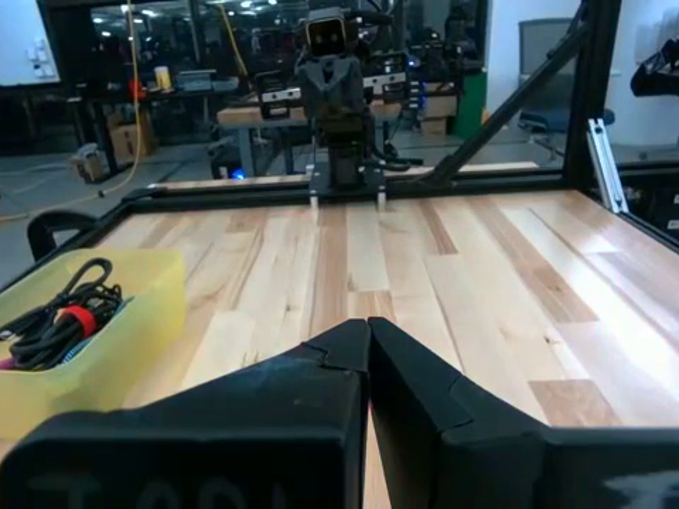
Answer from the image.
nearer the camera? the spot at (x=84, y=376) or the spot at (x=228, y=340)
the spot at (x=84, y=376)
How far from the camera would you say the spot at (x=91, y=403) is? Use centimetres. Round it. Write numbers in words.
thirty centimetres
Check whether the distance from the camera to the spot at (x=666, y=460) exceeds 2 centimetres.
yes
